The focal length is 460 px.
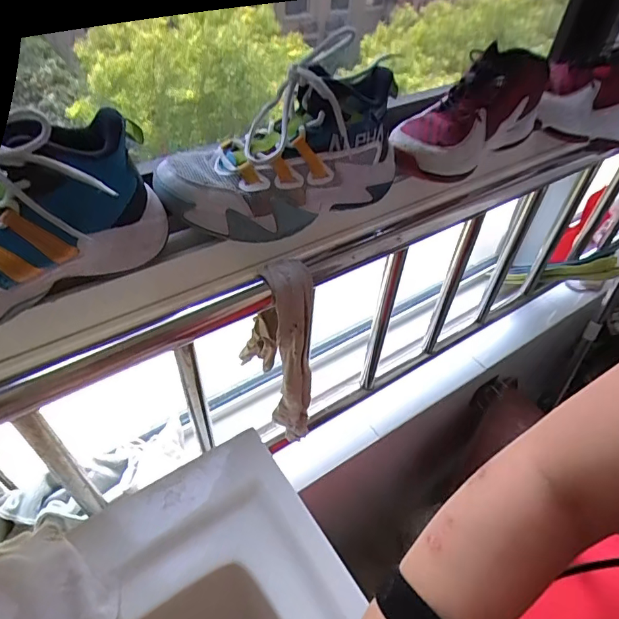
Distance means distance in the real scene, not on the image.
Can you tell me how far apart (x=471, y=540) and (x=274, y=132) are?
1.192 feet

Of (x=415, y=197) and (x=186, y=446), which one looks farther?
(x=186, y=446)

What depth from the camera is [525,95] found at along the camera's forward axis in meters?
0.530

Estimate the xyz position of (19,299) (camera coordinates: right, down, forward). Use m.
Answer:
(-0.216, -0.007, 0.343)

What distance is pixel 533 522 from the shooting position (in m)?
0.244

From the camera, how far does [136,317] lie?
43.0 cm

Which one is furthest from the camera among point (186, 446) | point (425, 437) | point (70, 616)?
point (425, 437)

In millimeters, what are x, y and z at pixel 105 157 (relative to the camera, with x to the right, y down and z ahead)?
(-150, -112, 339)

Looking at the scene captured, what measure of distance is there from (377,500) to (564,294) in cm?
70.9

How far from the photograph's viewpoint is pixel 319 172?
435 millimetres

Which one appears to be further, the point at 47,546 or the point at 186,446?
the point at 186,446

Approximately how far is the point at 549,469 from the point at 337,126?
326 mm

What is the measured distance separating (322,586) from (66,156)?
370mm

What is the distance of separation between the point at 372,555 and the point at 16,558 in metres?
1.098

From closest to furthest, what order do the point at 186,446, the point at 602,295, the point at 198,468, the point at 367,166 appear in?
the point at 198,468 < the point at 367,166 < the point at 186,446 < the point at 602,295

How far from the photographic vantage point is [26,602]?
0.324 m

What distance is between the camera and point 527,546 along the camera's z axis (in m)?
0.244

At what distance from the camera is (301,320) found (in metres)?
0.450

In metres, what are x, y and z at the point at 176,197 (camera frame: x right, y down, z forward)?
(-0.116, -0.098, 0.403)

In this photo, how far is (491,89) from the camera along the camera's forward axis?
0.527 metres

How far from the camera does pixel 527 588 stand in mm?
244

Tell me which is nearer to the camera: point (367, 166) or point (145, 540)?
point (145, 540)

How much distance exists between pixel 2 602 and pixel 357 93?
0.490 meters
